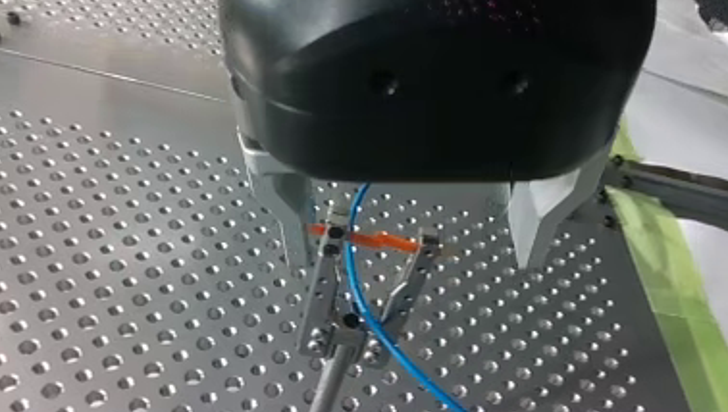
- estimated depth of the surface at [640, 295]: 40.9cm.
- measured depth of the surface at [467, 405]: 31.4cm.
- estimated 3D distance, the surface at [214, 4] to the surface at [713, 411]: 53.2cm.
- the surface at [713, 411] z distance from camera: 34.9cm.
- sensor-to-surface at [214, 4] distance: 57.9cm.
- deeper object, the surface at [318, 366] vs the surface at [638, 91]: The surface at [638, 91].
